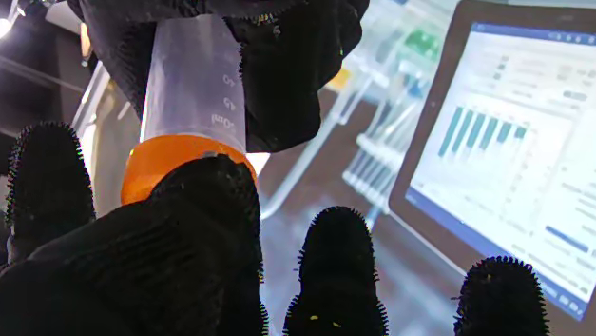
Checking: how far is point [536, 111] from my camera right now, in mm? 732 mm
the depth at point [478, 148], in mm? 775 mm
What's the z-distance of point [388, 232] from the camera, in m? 0.830 m
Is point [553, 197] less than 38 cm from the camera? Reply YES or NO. NO
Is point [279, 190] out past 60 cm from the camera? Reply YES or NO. YES
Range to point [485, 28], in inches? 33.5 in
